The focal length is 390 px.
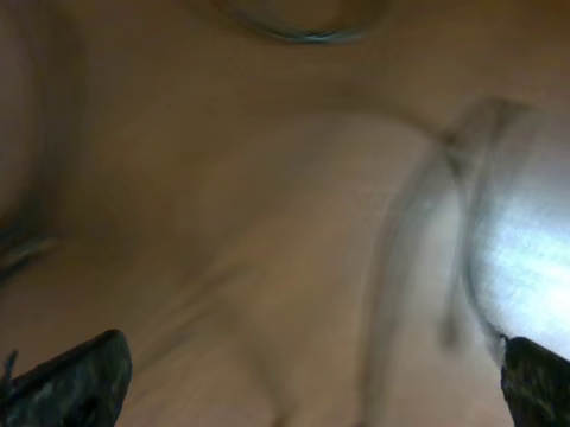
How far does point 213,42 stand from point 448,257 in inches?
7.81

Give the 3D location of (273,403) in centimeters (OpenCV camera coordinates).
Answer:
(-0.7, 12.0, 24.4)

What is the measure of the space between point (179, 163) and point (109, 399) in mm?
165

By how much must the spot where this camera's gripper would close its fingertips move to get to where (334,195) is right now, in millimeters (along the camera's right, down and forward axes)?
(23, -46, 144)

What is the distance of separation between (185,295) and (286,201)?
8.4cm

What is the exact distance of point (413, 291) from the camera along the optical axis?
24.2cm

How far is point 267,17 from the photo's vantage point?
233 millimetres

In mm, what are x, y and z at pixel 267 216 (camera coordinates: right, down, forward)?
(-10, 2, 239)

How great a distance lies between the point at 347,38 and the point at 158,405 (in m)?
0.254

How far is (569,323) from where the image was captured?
0.245 m

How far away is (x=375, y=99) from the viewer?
0.236 m

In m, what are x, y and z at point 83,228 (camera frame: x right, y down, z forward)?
(-0.118, 0.009, 0.238)

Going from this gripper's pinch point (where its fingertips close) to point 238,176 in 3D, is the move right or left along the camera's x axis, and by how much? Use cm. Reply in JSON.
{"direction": "left", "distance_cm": 3.6}

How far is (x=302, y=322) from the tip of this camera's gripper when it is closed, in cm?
15.1

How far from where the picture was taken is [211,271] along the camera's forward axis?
240mm

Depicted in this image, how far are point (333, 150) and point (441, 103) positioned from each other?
7.6 cm

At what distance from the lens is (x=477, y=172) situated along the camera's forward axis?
239 millimetres

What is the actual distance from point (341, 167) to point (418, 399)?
0.159 meters

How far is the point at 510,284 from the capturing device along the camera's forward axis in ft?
0.797

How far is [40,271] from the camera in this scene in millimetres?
239

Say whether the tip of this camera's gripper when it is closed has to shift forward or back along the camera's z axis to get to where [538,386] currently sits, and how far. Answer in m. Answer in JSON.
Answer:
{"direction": "back", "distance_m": 0.019}

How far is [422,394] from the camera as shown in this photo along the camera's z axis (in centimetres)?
24.5
